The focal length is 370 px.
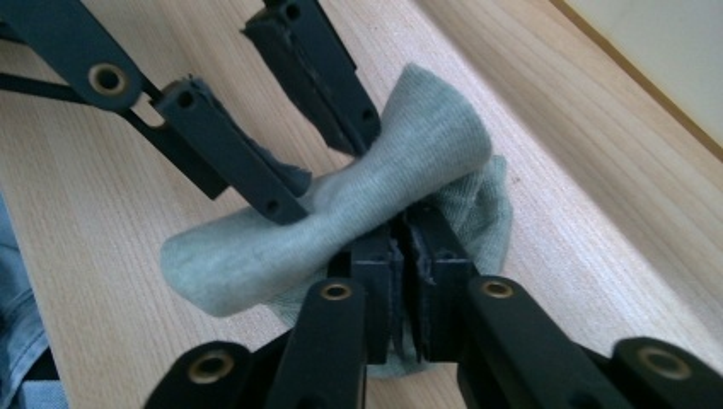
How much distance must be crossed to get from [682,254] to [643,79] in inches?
2.41

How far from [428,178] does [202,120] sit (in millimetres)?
41

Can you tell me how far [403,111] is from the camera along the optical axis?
6.6 centimetres

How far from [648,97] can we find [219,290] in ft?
0.498

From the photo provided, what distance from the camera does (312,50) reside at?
75mm

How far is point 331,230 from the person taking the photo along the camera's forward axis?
6.6 cm

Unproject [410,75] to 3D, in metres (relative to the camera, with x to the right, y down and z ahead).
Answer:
(0.009, -0.024, 0.067)

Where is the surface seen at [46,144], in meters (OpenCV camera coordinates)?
(-0.121, -0.024, 0.142)

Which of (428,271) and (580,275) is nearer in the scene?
(428,271)

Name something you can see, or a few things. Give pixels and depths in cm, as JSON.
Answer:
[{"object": "sock", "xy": [256, 247], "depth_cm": 7.1}]

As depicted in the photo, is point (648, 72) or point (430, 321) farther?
point (648, 72)

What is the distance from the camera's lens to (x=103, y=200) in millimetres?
133

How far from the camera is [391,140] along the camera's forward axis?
65 mm

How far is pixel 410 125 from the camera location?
0.209 feet

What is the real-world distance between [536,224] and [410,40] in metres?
0.083

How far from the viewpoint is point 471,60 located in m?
0.139

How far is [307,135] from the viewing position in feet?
0.440
